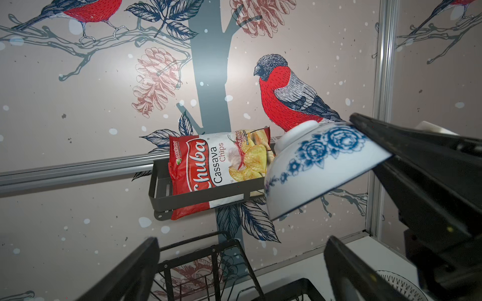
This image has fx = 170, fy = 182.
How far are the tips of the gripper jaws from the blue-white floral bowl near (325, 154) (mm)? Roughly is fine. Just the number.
75

